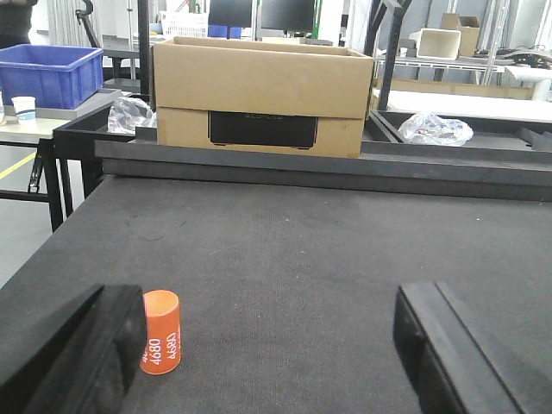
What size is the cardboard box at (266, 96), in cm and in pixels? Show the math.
True size ≈ 45.1 cm
Edge pixels: (155, 90), (367, 103)
Size in pixels = √((367 − 155)² + (103 − 90)²) = 212 px
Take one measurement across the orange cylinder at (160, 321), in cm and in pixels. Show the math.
True size ≈ 8.9 cm
Edge pixels: (160, 290), (160, 373)
Size in pixels = 373 − 290 = 83 px
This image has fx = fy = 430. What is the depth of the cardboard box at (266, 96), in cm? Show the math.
Depth = focal length × true size / size in pixels = 430 × 45.1 / 212 = 91.5 cm
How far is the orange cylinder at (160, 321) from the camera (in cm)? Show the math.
Depth = focal length × true size / size in pixels = 430 × 8.9 / 83 = 46.1 cm
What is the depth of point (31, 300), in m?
0.567
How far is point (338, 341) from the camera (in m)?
0.536
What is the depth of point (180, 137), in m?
0.935
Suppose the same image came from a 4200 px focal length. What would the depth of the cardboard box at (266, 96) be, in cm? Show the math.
Depth = focal length × true size / size in pixels = 4200 × 45.1 / 212 = 893.5 cm
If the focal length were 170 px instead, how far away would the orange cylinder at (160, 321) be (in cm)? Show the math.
Depth = focal length × true size / size in pixels = 170 × 8.9 / 83 = 18.2 cm
